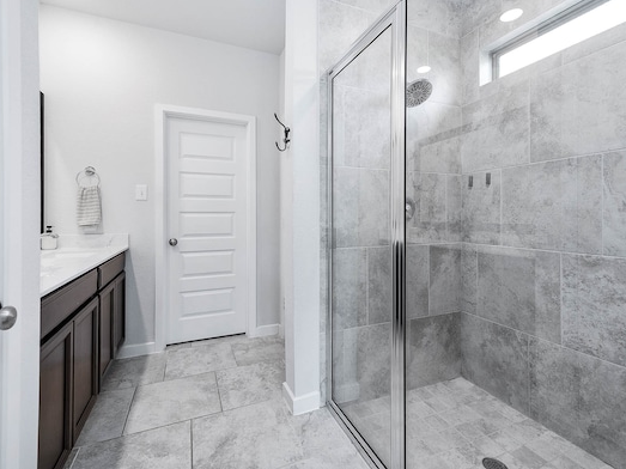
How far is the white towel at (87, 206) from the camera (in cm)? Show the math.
Edge pixels: (89, 186), (90, 226)
Actual size ≈ 31.0 cm
Apparent size = sqrt((90 - 89)^2 + (226 - 186)^2) = 40 px
Focal length ≈ 300 px
Depth = focal length * actual size / apparent size = 300 * 31.0 / 40 = 232.5 cm
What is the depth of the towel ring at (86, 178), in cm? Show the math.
Edge pixels: (76, 178), (100, 178)
Actual size ≈ 19.0 cm
Apparent size = 100 - 76 = 24 px
Depth = focal length * actual size / apparent size = 300 * 19.0 / 24 = 237.5 cm
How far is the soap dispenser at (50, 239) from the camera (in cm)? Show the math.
Edge pixels: (49, 225), (49, 250)
Actual size ≈ 18.5 cm
Apparent size = 250 - 225 = 25 px
Depth = focal length * actual size / apparent size = 300 * 18.5 / 25 = 222.0 cm
